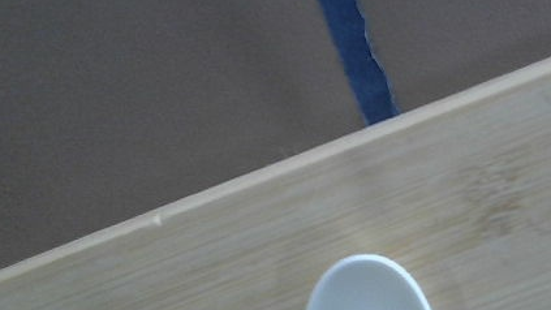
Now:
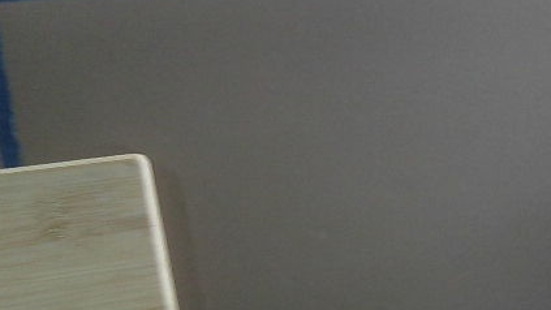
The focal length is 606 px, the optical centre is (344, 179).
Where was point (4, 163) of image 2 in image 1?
[371, 116]
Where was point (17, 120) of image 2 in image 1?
[376, 27]
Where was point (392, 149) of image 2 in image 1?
out of view
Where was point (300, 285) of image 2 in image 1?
out of view
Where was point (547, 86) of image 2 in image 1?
out of view
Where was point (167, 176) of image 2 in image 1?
out of view
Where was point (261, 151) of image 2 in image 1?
out of view
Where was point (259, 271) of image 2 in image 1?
out of view
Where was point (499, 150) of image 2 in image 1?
out of view
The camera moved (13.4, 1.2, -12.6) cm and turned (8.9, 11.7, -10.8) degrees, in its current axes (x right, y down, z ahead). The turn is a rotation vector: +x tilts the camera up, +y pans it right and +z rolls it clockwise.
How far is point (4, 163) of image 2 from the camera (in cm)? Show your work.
Match in image 1: (371, 116)
Lens distortion: small
With the camera's turn undone = (371, 116) rotated by (-8.9, -11.7, 10.8) degrees = (250, 204)
Shift in x = 250 - 4 = 246 px
Pixels from centre = 250 - 344 = -94 px
Depth = (focal length * move right - pixels from centre * move ahead) / shift = (606 * 13.4 - (-94) * (-12.6)) / 246 = (8120.4 - 1184.4) / 246 = 6936 / 246 = 28.2 cm
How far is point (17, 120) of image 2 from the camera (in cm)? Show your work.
Match in image 1: (376, 27)
Lens distortion: small
With the camera's turn undone = (376, 27) rotated by (-8.9, -11.7, 10.8) degrees = (272, 120)
Shift in x = 272 - 17 = 255 px
Pixels from centre = 272 - 344 = -72 px
Depth = (focal length * move right - pixels from centre * move ahead) / shift = (606 * 13.4 - (-72) * (-12.6)) / 255 = (8120.4 - 907.2) / 255 = 7213.2 / 255 = 28.3 cm
